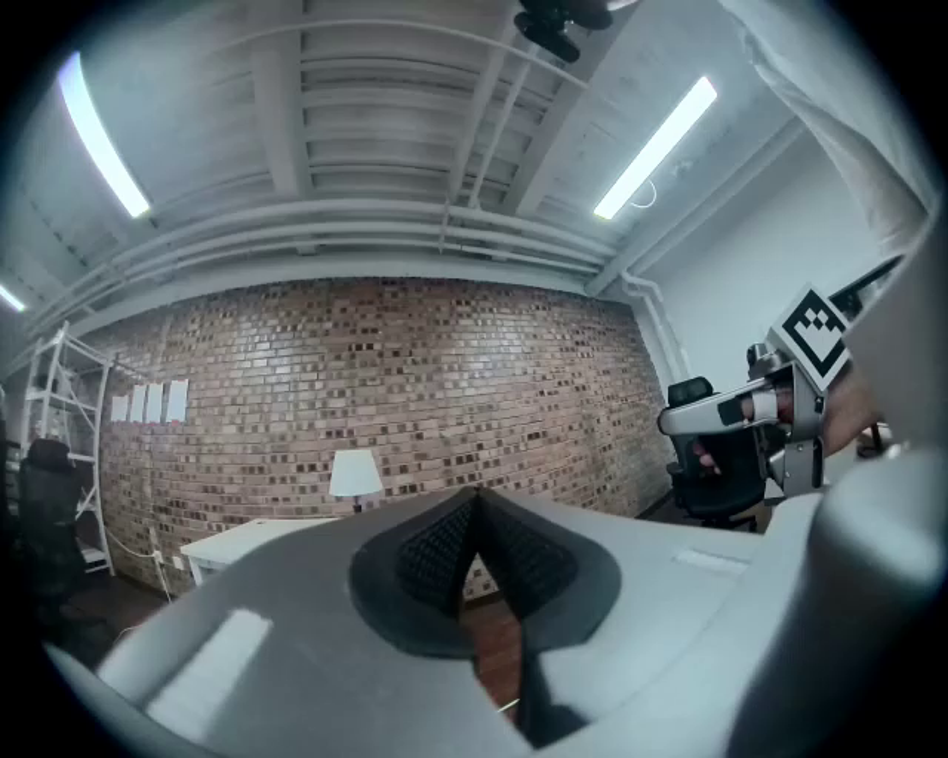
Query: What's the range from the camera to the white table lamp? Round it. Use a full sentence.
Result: The white table lamp lies at roughly 74 centimetres from the camera.
